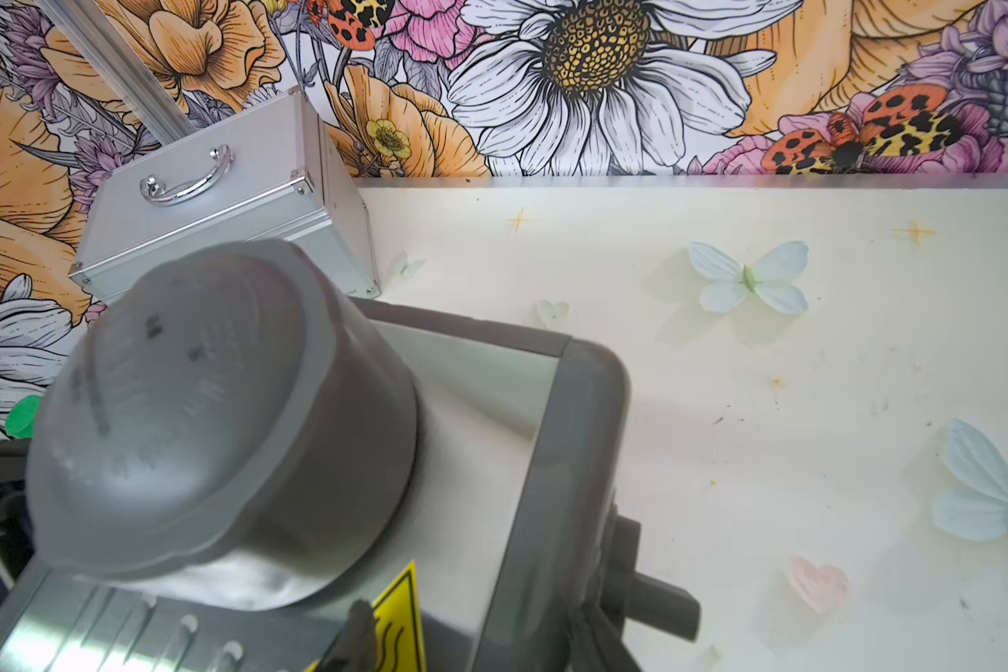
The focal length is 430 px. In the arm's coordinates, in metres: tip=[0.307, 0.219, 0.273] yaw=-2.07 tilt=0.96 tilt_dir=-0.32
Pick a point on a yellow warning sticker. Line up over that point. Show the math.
Yellow warning sticker: at (403, 640)
Where the gripper would land: (476, 623)
Error right in the picture ≈ -0.016 m
Error up in the picture ≈ -0.003 m
Picture right, in the arm's axes = (cos(yaw), sin(yaw)) = (cos(-2.07), sin(-2.07)) = (-0.479, -0.878)
Picture up, in the arm's axes = (-sin(yaw), cos(yaw)) = (0.878, -0.479)
Move = error right · picture right + error up · picture up = -0.016 · (-0.479, -0.878) + (-0.003) · (0.878, -0.479) = (0.005, 0.015) m
Goal = tip + move = (0.307, 0.219) + (0.005, 0.015) = (0.312, 0.234) m
Length of the move = √(0.005² + 0.015²) = 0.016 m
Lined up before the move (within 0.02 m)? 0.016 < 0.02, so yes
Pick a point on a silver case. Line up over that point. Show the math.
Silver case: at (222, 198)
Where the gripper would land: (476, 623)
Error right in the picture ≈ -0.275 m
Error up in the picture ≈ 0.320 m
Picture right, in the arm's axes = (cos(yaw), sin(yaw)) = (cos(-2.07), sin(-2.07)) = (-0.479, -0.878)
Picture up, in the arm's axes = (-sin(yaw), cos(yaw)) = (0.878, -0.479)
Move = error right · picture right + error up · picture up = -0.275 · (-0.479, -0.878) + 0.320 · (0.878, -0.479) = (0.413, 0.088) m
Goal = tip + move = (0.307, 0.219) + (0.413, 0.088) = (0.720, 0.307) m
Length of the move = √(0.413² + 0.088²) = 0.422 m
Lined up before the move (within 0.02 m)? 0.422 ≥ 0.02, so no
